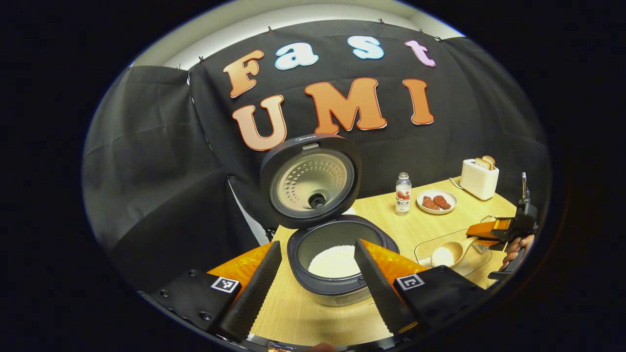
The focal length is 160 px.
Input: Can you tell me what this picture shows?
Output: A fisheye view shows two gripper jaws in front of an open rice cooker on a wooden table, with food, a bottle and a toaster nearby and colourful letters on a black curtain behind.
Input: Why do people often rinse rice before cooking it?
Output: To wash off excess surface starch
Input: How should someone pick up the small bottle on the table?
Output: Grip it gently around the middle of its body and keep it upright while lifting.
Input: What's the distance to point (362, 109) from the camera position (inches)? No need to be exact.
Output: 26 in
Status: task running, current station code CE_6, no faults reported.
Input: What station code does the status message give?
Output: CE_6
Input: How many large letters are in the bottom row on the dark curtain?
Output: There are three large letters in the bottom row.
